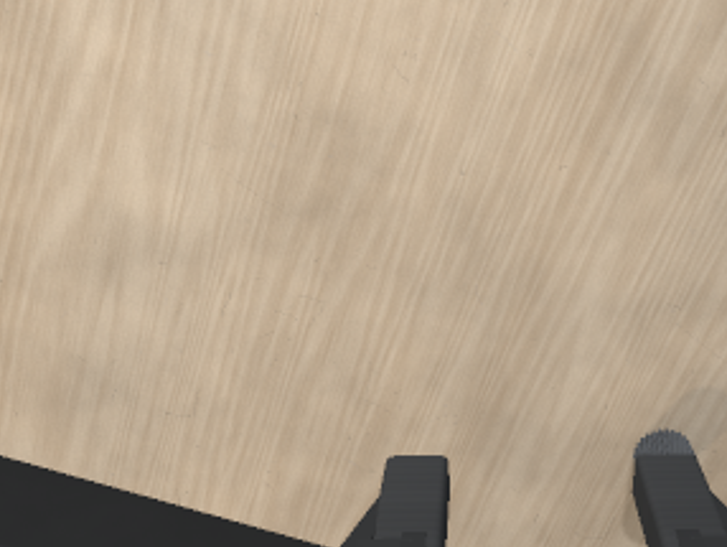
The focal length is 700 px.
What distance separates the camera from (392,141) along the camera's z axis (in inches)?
9.08

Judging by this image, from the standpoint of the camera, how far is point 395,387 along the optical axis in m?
0.267

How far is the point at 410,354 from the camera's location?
26.0 centimetres

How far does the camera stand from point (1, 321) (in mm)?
282

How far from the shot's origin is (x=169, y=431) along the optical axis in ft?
0.950
